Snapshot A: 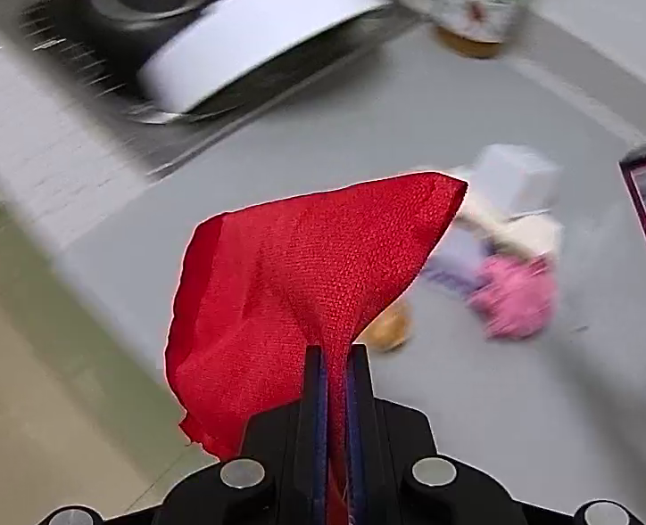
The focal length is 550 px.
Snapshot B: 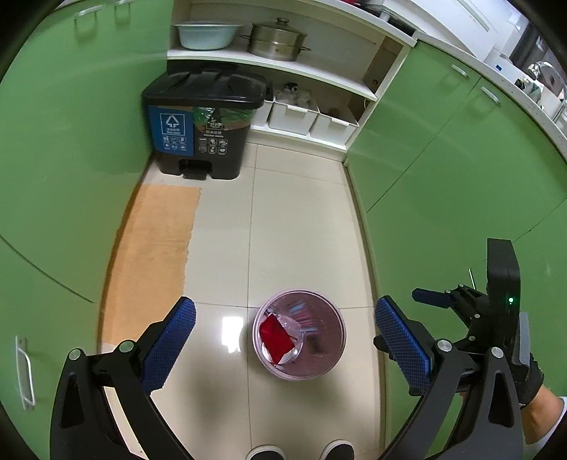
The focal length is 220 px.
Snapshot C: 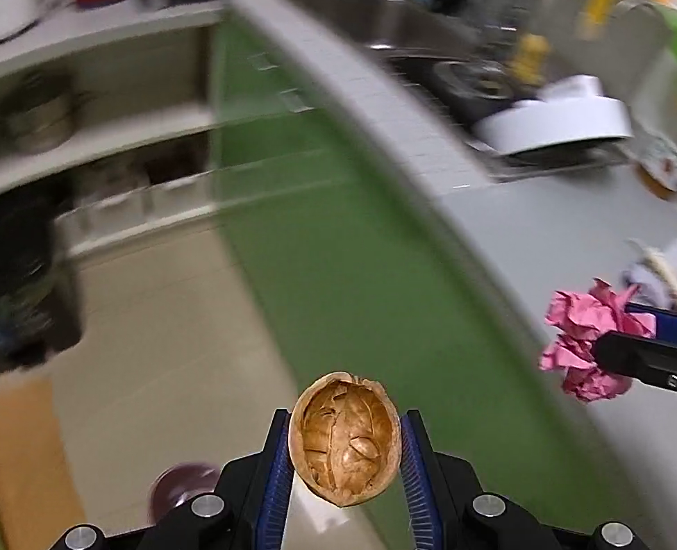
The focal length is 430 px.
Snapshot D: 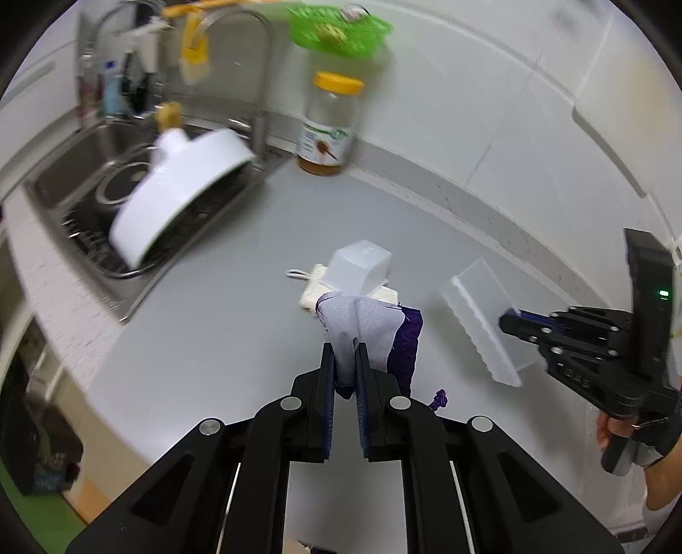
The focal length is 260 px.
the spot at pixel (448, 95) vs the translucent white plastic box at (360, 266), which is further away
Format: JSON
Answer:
{"estimate": "spot at pixel (448, 95)"}
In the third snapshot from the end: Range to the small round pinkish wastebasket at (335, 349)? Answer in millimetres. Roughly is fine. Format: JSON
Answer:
{"estimate_mm": 465}
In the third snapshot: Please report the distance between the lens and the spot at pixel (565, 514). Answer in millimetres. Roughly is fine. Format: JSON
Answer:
{"estimate_mm": 338}
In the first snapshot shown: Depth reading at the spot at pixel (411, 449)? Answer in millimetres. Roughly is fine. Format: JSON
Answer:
{"estimate_mm": 87}
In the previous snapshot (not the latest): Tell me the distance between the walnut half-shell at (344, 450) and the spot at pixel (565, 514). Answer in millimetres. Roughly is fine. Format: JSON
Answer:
{"estimate_mm": 375}
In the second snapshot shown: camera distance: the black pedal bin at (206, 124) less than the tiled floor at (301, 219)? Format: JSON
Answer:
{"estimate": true}
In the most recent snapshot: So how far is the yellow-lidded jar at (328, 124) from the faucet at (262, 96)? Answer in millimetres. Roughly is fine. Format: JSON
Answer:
{"estimate_mm": 122}
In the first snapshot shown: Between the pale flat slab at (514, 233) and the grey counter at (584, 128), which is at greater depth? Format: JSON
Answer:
{"estimate": "grey counter"}
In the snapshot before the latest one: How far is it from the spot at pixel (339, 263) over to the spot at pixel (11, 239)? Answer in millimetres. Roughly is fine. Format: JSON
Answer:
{"estimate_mm": 827}
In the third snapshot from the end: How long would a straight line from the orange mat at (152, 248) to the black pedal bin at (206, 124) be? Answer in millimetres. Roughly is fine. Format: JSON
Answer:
{"estimate_mm": 441}
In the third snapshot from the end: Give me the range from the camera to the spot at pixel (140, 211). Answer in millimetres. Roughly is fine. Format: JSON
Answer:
{"estimate_mm": 673}
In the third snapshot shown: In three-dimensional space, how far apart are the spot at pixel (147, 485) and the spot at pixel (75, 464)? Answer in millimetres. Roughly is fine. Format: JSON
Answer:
{"estimate_mm": 213}
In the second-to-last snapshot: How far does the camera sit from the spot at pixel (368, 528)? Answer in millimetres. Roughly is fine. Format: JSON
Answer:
{"estimate_mm": 929}
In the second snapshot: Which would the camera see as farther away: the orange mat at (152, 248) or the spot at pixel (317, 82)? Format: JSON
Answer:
{"estimate": "spot at pixel (317, 82)"}
